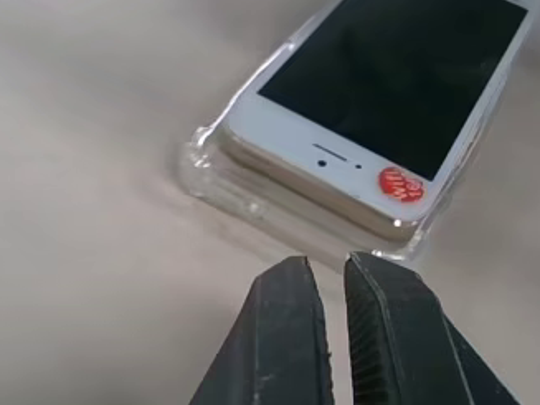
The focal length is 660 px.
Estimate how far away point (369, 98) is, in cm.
17.0
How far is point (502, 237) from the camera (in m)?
0.152
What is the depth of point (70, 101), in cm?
15.3
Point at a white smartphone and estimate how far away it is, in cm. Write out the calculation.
Position in the image: (392, 76)
Edges: (301, 28), (482, 123)
Apparent size = sqrt((482 - 301)^2 + (123 - 28)^2) = 204 px
Real size: about 5.7 cm
Depth = focal length * real size / apparent size = 660 * 5.7 / 204 = 18.4 cm
